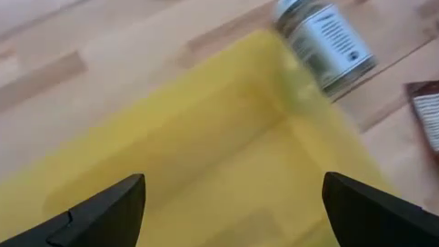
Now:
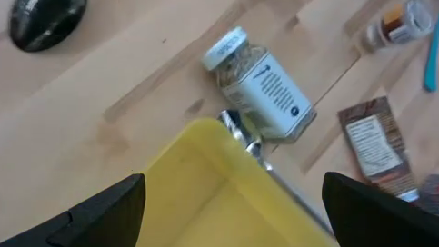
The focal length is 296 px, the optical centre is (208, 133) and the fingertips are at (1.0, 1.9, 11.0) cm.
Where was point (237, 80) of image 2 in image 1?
[299, 24]
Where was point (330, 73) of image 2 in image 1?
[399, 46]
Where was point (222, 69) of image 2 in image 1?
[287, 17]
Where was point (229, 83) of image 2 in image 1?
[293, 30]
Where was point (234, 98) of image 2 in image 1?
[297, 46]
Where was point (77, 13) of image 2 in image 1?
out of view
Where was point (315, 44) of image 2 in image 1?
[385, 20]
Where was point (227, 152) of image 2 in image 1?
[287, 79]
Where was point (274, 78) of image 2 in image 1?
[336, 25]
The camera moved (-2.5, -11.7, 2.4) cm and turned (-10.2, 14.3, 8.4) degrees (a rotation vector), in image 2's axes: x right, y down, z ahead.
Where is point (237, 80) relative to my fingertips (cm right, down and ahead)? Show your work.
Same point in image 1: (299, 24)
Lens distortion: small
Corrected for the turn = (299, 24) rotated by (10.2, -14.3, -8.4) degrees = (206, -43)
Disparity in y = -43 - 80 = -123 px
Pixels from centre = -43 - 133 = -176 px
Depth = (focal length * move down - pixels from centre * move ahead) / disparity = (296 * (-11.7) - (-176) * 2.4) / (-123) = (-3463.2 - (-422.4)) / (-123) = -3040.8 / (-123) = 24.7 cm
Right of the camera = (x - centre x) * depth / focal length = (237 - 208) * 24.7 / 296 = 2.4 cm
Down from the camera = (y - centre y) * depth / focal length = (80 - 133) * 24.7 / 296 = -4.4 cm
From the fingertips = (right, down, depth) - fingertips = (2.4, -4.4, 24.7) - (1.0, 1.9, 11.0) = (1.4, -6.3, 13.7) cm
Between the fingers? no
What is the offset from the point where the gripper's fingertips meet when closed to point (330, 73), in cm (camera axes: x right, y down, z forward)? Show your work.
Same point in image 1: (399, 46)
Lens distortion: small
Corrected for the turn = (399, 46) rotated by (10.2, -14.3, -8.4) degrees = (300, -22)
Disparity in y = -22 - 73 = -95 px
Pixels from centre = -22 - 133 = -155 px
Depth = (focal length * move down - pixels from centre * move ahead) / disparity = (296 * (-11.7) - (-155) * 2.4) / (-95) = (-3463.2 - (-372)) / (-95) = -3091.2 / (-95) = 32.5 cm
Right of the camera ≈ 13.5 cm
Down from the camera ≈ -6.7 cm
From the fingertips = (right, down, depth) - fingertips = (13.5, -6.7, 32.5) - (1.0, 1.9, 11.0) = (12.5, -8.6, 21.5) cm
Between the fingers? no
